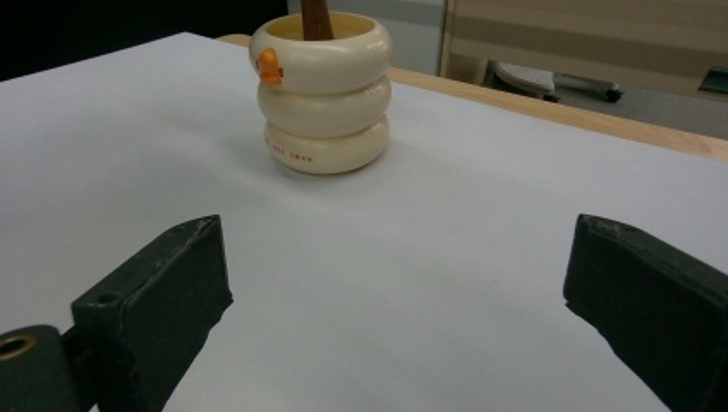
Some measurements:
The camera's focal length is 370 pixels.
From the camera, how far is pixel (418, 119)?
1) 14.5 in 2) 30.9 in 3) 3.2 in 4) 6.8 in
1) 14.5 in

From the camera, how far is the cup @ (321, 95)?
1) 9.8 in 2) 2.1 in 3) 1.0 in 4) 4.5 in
1) 9.8 in

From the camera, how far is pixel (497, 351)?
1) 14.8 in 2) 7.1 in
2) 7.1 in

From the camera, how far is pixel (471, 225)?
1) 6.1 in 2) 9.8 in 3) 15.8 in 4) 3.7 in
2) 9.8 in

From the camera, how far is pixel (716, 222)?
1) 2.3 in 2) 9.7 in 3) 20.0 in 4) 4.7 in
2) 9.7 in

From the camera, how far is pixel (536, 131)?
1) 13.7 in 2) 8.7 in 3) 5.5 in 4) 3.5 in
1) 13.7 in

